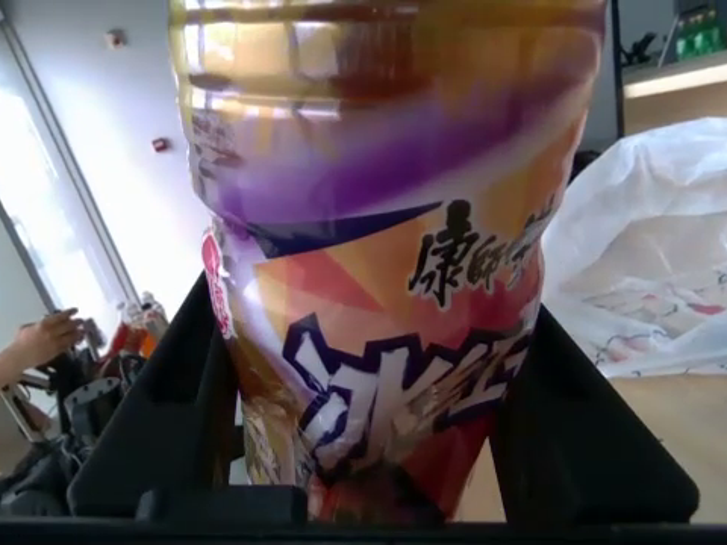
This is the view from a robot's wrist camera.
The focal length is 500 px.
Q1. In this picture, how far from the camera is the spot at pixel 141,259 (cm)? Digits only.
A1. 332.4

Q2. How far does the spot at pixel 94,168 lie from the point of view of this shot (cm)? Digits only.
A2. 312.5

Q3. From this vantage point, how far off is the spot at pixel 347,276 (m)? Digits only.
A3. 0.067

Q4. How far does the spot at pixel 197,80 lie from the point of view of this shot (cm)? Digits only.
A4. 6.2

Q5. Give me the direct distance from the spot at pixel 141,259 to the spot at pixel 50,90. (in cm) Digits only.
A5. 122.1

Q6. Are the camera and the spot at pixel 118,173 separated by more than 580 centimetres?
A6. No.

